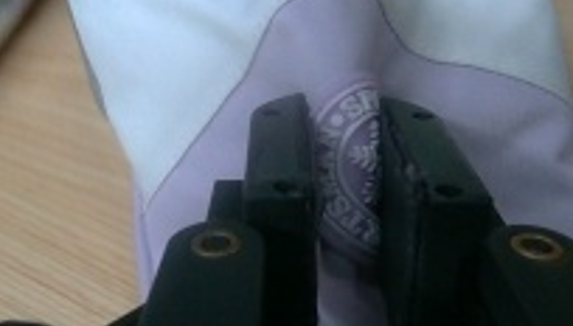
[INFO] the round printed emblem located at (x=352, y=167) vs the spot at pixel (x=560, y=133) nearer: round printed emblem located at (x=352, y=167)
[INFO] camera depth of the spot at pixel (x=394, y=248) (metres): 0.09
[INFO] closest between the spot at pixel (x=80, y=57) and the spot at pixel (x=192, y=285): spot at pixel (x=192, y=285)
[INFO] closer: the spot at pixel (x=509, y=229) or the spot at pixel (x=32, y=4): spot at pixel (x=509, y=229)
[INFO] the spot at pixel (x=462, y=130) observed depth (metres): 0.14
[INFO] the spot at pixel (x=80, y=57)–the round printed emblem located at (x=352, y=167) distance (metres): 0.13
